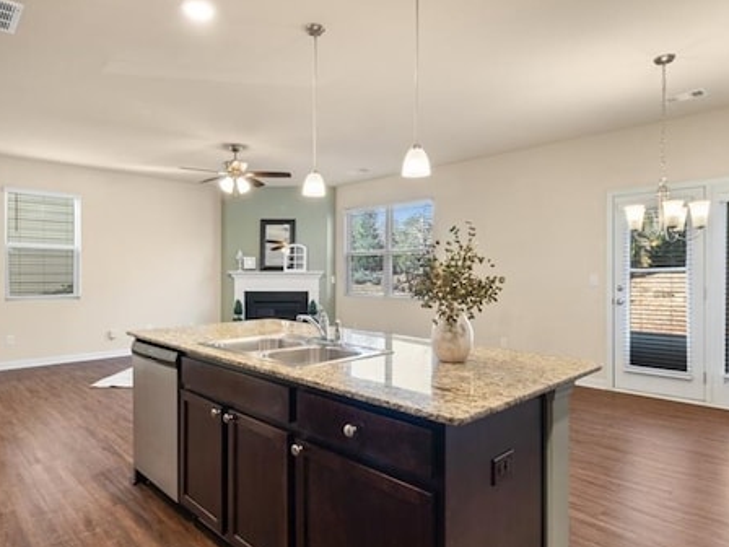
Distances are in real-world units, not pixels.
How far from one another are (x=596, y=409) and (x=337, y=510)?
3750 mm

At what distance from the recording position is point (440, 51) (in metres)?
3.25

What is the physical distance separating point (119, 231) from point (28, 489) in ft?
15.7

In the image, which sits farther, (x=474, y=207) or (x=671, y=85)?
(x=474, y=207)

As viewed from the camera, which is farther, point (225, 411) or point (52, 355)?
point (52, 355)

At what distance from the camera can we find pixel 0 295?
18.8ft

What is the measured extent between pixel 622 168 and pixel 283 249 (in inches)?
185

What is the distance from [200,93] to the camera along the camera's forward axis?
386cm

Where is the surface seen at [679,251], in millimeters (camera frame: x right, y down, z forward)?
(2961, -206, 4959)

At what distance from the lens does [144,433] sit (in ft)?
9.07

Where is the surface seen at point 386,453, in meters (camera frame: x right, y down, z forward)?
(0.06, 0.55, 1.50)

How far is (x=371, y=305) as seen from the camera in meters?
7.81

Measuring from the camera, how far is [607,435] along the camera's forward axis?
3.94 meters

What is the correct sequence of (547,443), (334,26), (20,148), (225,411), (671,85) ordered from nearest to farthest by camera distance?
(547,443) → (225,411) → (334,26) → (671,85) → (20,148)

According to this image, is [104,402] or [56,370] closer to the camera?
[104,402]

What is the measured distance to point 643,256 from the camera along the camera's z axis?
5158 mm

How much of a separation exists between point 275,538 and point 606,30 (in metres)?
3.28

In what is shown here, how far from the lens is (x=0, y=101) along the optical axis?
3887 mm

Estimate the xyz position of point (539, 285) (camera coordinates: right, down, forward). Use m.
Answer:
(2.00, 0.14, 5.89)

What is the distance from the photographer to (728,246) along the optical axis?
4692mm

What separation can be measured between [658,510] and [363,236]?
19.0 feet

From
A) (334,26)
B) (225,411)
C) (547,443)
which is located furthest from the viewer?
(334,26)

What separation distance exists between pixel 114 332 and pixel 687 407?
22.5 ft
